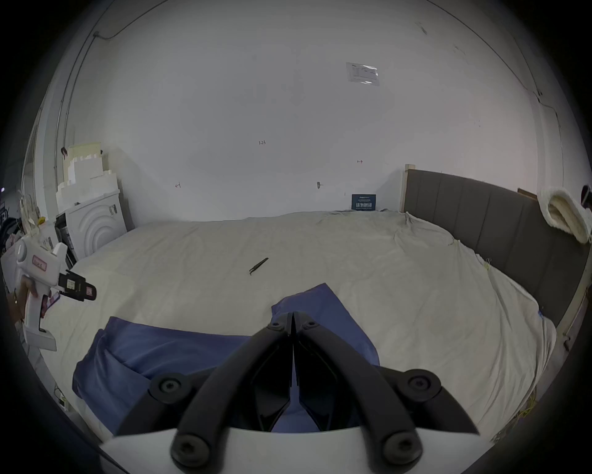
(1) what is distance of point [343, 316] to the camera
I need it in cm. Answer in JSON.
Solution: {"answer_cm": 33.6}
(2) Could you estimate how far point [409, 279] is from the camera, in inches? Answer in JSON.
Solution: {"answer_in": 16.6}
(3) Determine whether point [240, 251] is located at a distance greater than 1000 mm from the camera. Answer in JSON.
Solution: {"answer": false}
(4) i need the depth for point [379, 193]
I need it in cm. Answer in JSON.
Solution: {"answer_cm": 108.3}
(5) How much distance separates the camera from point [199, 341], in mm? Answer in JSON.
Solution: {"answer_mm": 274}
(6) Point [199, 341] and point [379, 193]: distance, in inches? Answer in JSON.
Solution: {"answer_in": 48.0}
